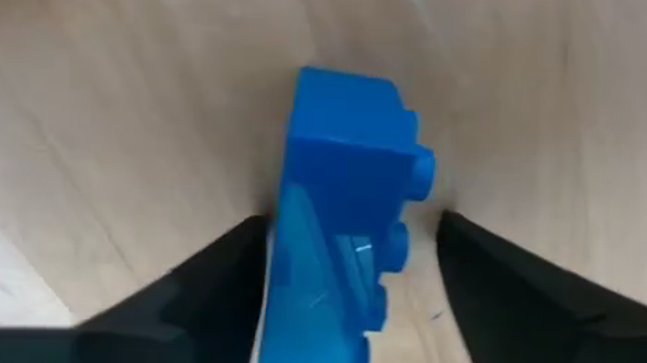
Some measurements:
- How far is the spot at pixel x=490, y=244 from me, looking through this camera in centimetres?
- 8.7 cm
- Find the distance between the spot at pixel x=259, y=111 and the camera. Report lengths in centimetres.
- 10.4 cm
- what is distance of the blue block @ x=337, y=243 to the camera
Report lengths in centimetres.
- 8.6 cm
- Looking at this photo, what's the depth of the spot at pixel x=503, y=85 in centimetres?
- 10.1 cm
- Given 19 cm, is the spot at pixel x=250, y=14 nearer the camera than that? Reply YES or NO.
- YES
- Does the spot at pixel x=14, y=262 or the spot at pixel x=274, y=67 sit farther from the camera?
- the spot at pixel x=14, y=262
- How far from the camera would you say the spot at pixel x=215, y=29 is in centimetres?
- 9.5 cm
